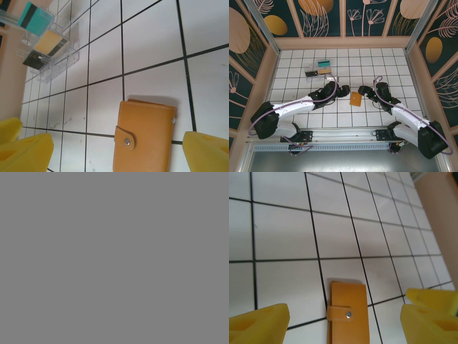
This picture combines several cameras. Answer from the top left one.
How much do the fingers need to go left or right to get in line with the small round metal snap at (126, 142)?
right 1.4 centimetres

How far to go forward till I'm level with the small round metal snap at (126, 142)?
6.6 centimetres

